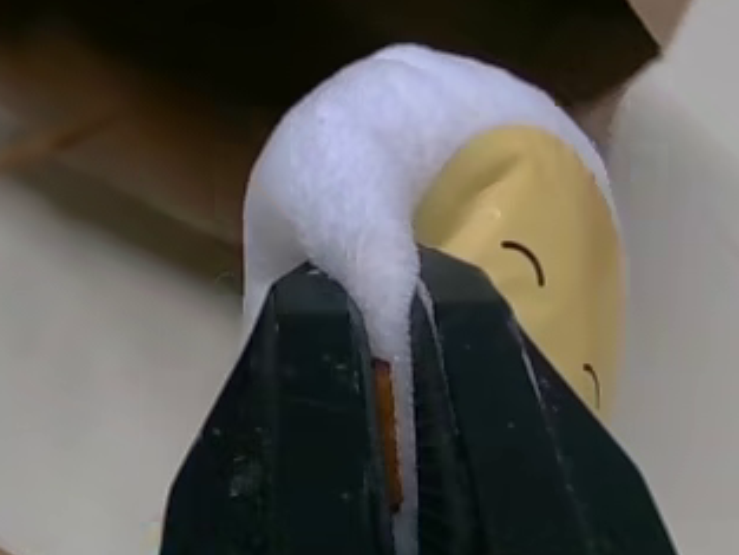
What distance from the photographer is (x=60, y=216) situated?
9.60 inches

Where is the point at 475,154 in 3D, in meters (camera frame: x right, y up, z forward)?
(0.013, 0.015, 0.117)

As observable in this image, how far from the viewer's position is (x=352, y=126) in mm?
105

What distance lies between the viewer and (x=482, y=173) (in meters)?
0.12

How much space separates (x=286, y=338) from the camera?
2.92 inches

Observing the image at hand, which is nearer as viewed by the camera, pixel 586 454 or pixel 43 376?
pixel 586 454

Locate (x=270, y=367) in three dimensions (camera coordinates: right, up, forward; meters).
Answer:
(-0.008, -0.007, 0.072)

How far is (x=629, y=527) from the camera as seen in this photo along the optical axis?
0.07 meters

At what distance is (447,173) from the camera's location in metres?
0.11

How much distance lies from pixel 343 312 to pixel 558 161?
5.7 centimetres

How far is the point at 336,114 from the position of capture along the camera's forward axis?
10.7 centimetres

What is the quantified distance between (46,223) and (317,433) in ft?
0.64

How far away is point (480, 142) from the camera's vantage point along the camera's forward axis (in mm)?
119

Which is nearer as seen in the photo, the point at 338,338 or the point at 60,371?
the point at 338,338

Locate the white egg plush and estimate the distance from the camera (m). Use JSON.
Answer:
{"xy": [461, 178], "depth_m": 0.114}

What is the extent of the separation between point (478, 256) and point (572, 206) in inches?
0.91
